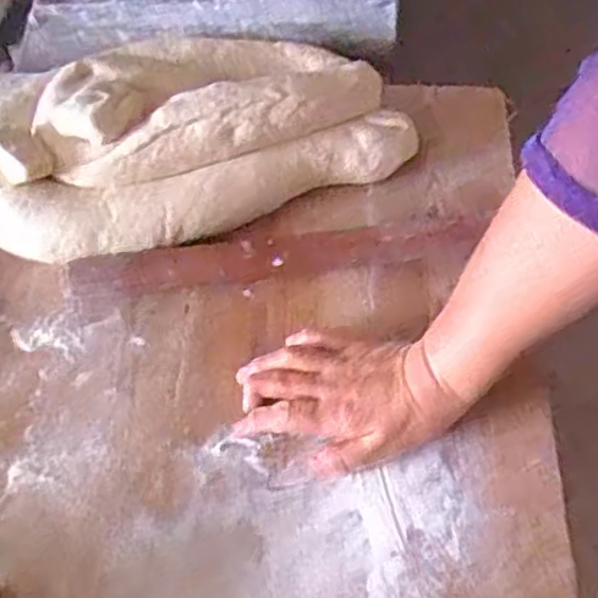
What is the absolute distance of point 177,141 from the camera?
23.67 inches

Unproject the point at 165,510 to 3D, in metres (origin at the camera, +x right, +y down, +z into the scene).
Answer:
(-0.092, 0.146, 0.525)

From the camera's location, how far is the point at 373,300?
0.612 metres

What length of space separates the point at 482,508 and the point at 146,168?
1.194 feet

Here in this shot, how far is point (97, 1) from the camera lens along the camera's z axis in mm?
700

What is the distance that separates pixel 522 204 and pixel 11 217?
0.392 metres

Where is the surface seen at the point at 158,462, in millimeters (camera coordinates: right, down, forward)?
(-100, 117, 544)

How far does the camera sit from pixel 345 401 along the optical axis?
1.714 feet

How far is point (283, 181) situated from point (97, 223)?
0.158m

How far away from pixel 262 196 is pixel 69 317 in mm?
185

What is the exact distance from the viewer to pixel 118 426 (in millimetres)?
557

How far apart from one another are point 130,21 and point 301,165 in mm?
230

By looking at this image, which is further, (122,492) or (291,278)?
(291,278)

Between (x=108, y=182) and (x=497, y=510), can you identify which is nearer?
(x=497, y=510)

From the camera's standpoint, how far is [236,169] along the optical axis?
2.042 ft

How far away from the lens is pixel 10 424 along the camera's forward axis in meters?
0.559

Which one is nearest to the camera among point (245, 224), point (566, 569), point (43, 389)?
point (566, 569)

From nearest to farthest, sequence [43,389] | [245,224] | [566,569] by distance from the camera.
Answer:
1. [566,569]
2. [43,389]
3. [245,224]

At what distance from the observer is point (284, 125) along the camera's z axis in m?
0.615

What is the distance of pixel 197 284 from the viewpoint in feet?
1.982

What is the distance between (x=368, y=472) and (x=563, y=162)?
25.2 centimetres

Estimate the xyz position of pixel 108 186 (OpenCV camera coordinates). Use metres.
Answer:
(-0.153, -0.091, 0.606)

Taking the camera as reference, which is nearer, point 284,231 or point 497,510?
point 497,510
